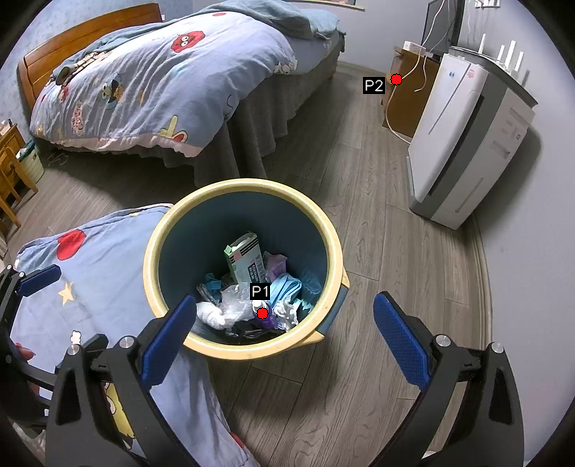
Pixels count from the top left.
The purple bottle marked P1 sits 32.2 cm from the camera.
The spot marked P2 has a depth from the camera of 84.9 cm.
